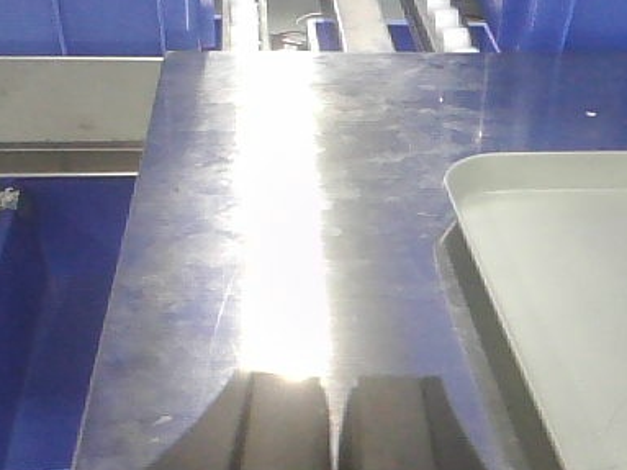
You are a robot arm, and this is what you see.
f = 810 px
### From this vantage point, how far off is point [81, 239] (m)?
It's about 1.138 m away.

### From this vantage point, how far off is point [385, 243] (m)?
It's about 0.354 m away.

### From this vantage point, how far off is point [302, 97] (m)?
It's about 0.487 m away.

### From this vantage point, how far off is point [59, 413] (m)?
It's about 0.968 m away.

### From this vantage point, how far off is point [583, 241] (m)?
It's about 0.351 m away.

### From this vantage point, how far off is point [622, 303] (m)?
It's about 0.313 m away.

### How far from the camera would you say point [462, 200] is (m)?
0.377 m from the camera.

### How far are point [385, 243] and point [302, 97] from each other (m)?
0.163 m or so.

